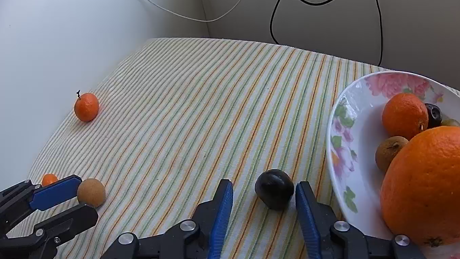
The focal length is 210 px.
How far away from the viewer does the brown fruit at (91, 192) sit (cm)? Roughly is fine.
That's 12 centimeters.
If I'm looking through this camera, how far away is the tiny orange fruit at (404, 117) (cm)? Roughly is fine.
Its depth is about 12 centimeters.
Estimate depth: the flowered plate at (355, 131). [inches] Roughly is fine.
Close to 5 inches.
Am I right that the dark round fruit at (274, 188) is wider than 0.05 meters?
No
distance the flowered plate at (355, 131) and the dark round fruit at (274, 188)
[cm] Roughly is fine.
Looks like 7 centimeters.
